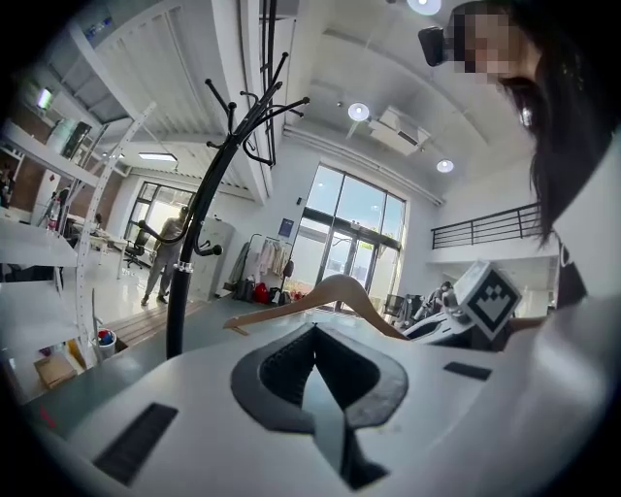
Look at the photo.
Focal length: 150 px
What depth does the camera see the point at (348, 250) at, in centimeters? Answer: about 431.9 cm
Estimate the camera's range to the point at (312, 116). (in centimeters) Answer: about 355.7 cm
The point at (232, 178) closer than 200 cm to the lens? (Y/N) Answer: N
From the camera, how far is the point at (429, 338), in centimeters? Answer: about 15.0 cm
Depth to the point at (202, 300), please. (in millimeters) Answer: about 2353 mm
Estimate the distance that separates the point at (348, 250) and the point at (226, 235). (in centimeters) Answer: about 332.6 cm
